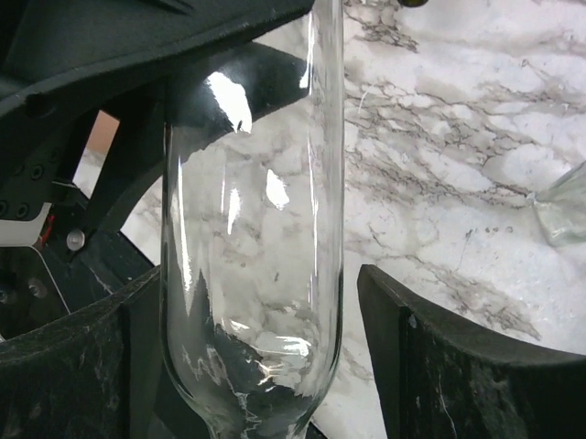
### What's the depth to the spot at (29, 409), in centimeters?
Approx. 6.2 centimetres.

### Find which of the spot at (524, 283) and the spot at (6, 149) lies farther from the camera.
The spot at (524, 283).

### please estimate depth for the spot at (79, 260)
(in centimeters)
Approx. 51.8 centimetres.

